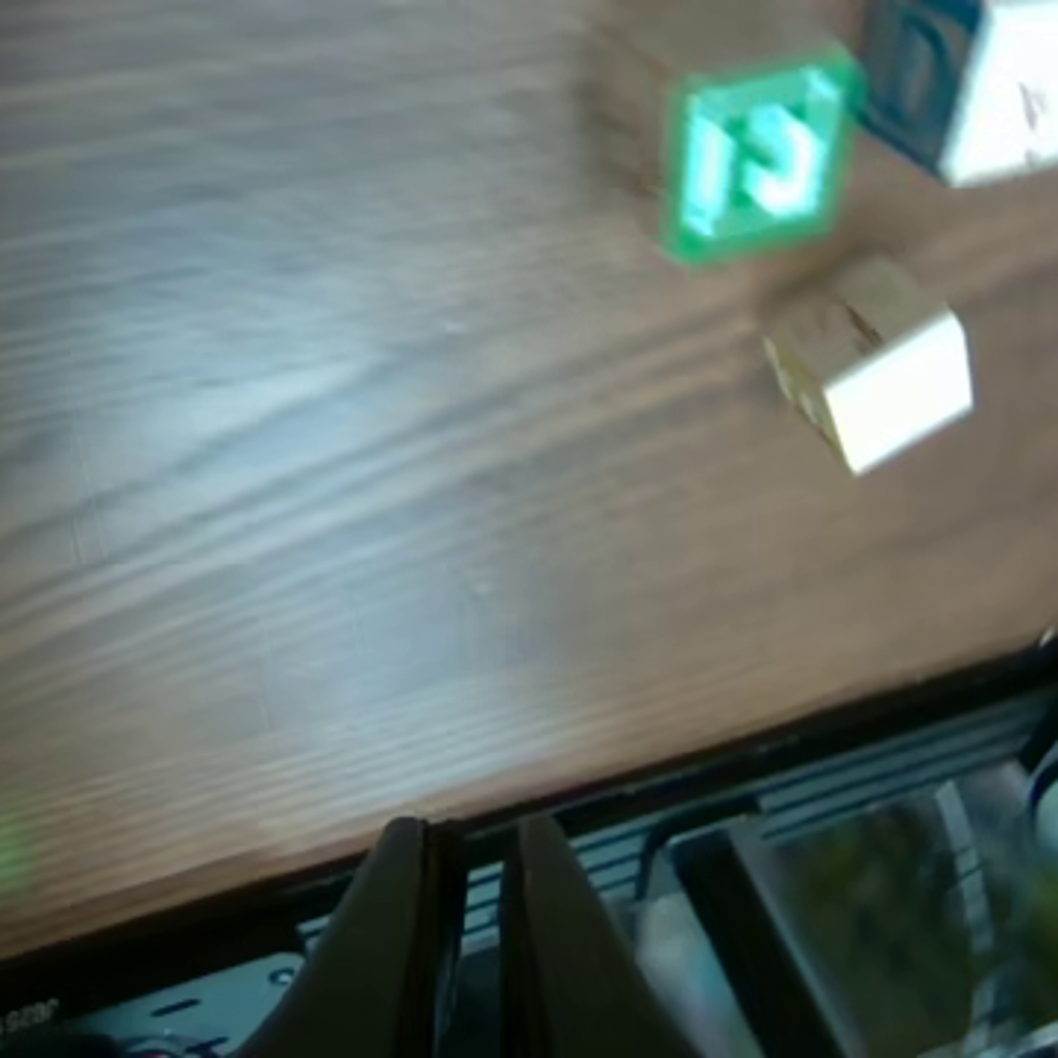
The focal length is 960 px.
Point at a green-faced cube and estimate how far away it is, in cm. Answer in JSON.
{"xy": [718, 171], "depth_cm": 15.0}
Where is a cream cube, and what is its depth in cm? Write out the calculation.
Pixel: (868, 348)
Endpoints: (827, 283), (917, 438)
Size in pixels = √((917 - 827)² + (438 - 283)²) = 179 px
Physical size ≈ 4.0 cm
Depth = focal length × physical size / size in pixels = 960 × 4.0 / 179 = 21.5 cm
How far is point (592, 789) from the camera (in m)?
0.35
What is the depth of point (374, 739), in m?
0.29
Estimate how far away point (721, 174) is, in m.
0.15
